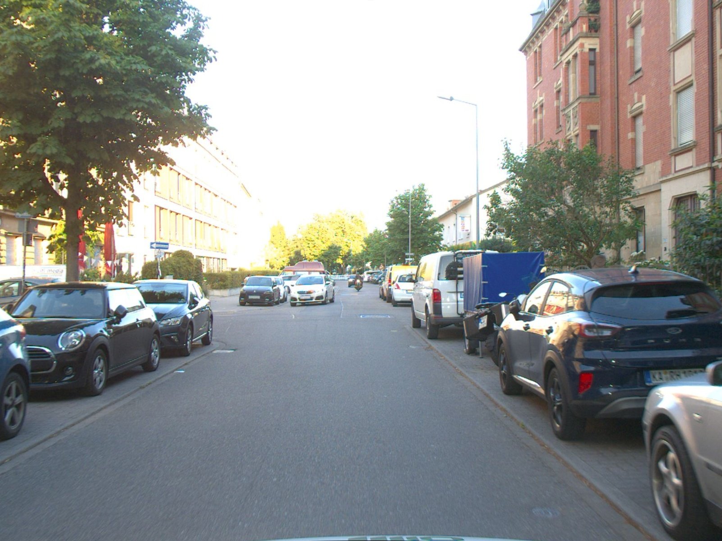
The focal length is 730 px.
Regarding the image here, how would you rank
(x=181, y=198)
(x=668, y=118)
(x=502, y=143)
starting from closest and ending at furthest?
(x=502, y=143) → (x=668, y=118) → (x=181, y=198)

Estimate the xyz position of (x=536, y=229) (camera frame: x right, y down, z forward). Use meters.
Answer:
(4.73, -1.06, 19.61)

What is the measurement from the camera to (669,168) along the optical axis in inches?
1033

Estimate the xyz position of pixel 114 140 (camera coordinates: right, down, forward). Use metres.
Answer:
(-5.40, -2.71, 16.00)

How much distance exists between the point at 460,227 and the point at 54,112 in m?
54.7

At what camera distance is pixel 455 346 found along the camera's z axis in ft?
50.7

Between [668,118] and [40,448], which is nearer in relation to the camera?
[40,448]

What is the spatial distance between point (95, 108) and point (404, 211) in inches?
2189

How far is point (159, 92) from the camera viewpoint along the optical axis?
1441 centimetres

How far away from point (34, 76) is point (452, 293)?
950cm

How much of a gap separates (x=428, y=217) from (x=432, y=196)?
2250mm

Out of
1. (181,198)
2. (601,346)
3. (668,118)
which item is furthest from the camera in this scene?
(181,198)

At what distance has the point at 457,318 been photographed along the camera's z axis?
652 inches

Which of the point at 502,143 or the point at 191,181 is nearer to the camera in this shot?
the point at 502,143

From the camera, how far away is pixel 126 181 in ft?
50.1

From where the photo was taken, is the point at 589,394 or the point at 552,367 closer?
the point at 589,394

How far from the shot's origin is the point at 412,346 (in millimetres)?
16040

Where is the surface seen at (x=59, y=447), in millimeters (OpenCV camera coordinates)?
(-2819, 1578, 6847)

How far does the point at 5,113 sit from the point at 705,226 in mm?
12185

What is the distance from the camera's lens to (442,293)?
1671 centimetres

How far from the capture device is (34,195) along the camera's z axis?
45.8ft

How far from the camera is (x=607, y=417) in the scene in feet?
20.6

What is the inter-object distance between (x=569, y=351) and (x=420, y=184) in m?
63.3
